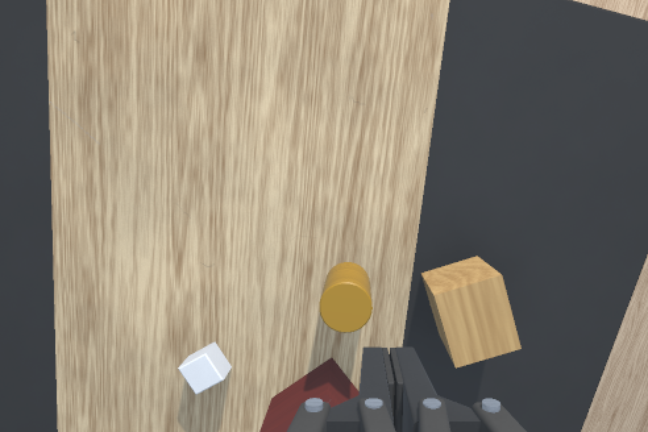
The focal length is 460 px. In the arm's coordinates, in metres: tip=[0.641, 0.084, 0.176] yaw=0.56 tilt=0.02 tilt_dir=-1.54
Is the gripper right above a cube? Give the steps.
Cube: pixel (204, 368)
Spot straight below the gripper: (374, 282)
Error right in the image ≈ -0.100 m
Error up in the image ≈ -0.049 m
Image right, in the arm's axes = (cos(yaw), sin(yaw)) = (cos(0.56), sin(0.56)) = (0.847, 0.531)
Image up, in the arm's axes = (-sin(yaw), cos(yaw)) = (-0.531, 0.847)
Move = error right * image right + error up * image up = -0.100 * (0.847, 0.531) + (-0.049) * (-0.531, 0.847) = (-0.059, -0.095) m
New position = tip + move = (0.641, 0.084) + (-0.059, -0.095) = (0.582, -0.011) m
Length of the move = sqrt((-0.059)^2 + (-0.095)^2) = 0.112 m
Lined up (within 0.02 m)? 0.112 >= 0.02, so no
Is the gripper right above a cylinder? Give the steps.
Cylinder: pixel (347, 298)
Spot straight below the gripper: (374, 282)
Error right in the image ≈ -0.015 m
Error up in the image ≈ 0.004 m
Image right, in the arm's axes = (cos(yaw), sin(yaw)) = (cos(0.56), sin(0.56)) = (0.847, 0.531)
Image up, in the arm's axes = (-sin(yaw), cos(yaw)) = (-0.531, 0.847)
Move = error right * image right + error up * image up = -0.015 * (0.847, 0.531) + 0.004 * (-0.531, 0.847) = (-0.015, -0.005) m
New position = tip + move = (0.641, 0.084) + (-0.015, -0.005) = (0.626, 0.079) m
Length of the move = sqrt((-0.015)^2 + (-0.005)^2) = 0.016 m
Lined up (within 0.02 m)? 0.016 < 0.02, so yes
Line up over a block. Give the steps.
Block: pixel (472, 311)
Spot straight below the gripper: (374, 282)
Error right in the image ≈ 0.049 m
Error up in the image ≈ -0.003 m
Image right, in the arm's axes = (cos(yaw), sin(yaw)) = (cos(0.56), sin(0.56)) = (0.847, 0.531)
Image up, in the arm's axes = (-sin(yaw), cos(yaw)) = (-0.531, 0.847)
Move = error right * image right + error up * image up = 0.049 * (0.847, 0.531) + (-0.003) * (-0.531, 0.847) = (0.043, 0.023) m
New position = tip + move = (0.641, 0.084) + (0.043, 0.023) = (0.684, 0.107) m
Length of the move = sqrt(0.043^2 + 0.023^2) = 0.049 m
Already lined up (within 0.02 m)? 0.049 >= 0.02, so no
